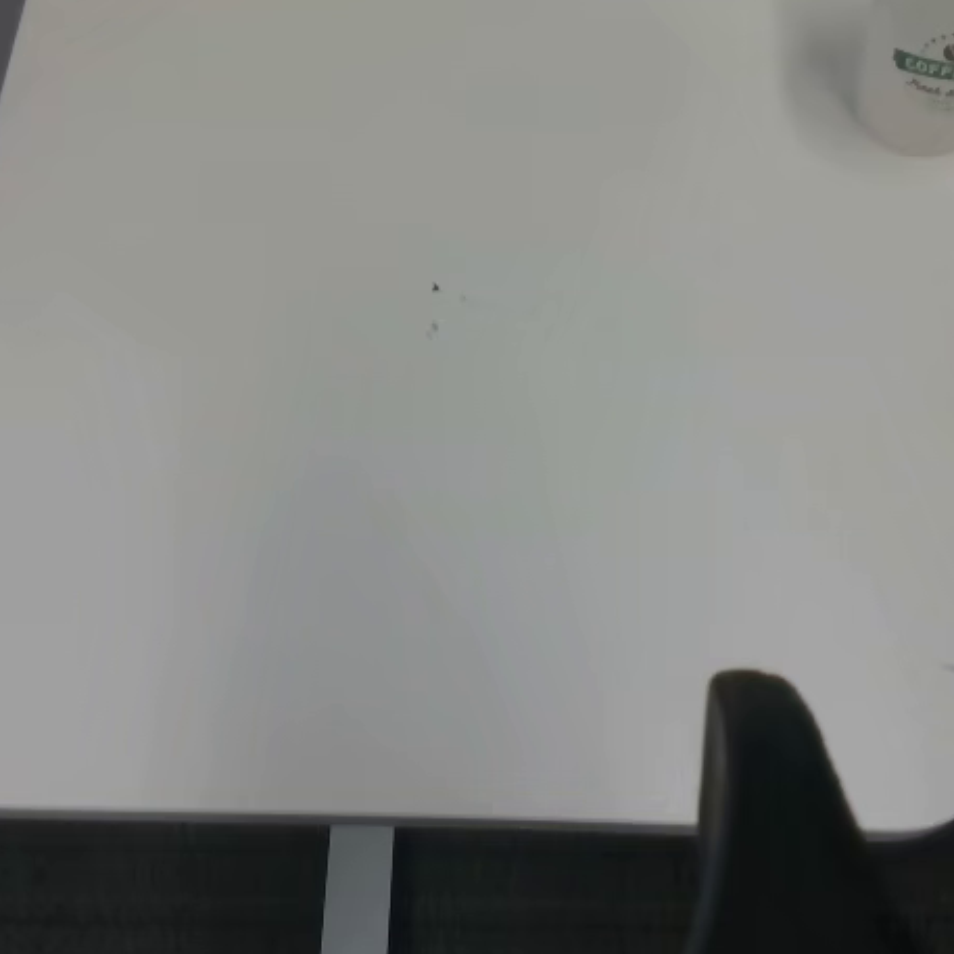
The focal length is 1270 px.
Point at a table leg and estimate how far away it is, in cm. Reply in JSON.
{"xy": [355, 915], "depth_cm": 117.1}
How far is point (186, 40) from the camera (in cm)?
63.7
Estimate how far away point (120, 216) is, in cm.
59.1
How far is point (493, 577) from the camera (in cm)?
51.0
